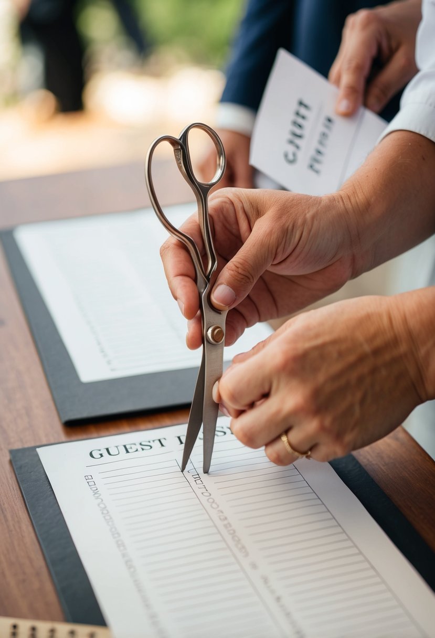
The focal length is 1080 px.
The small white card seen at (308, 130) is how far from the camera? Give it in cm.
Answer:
82.9 cm
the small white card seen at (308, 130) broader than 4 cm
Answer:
yes
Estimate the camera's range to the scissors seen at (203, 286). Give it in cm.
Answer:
63.2 cm
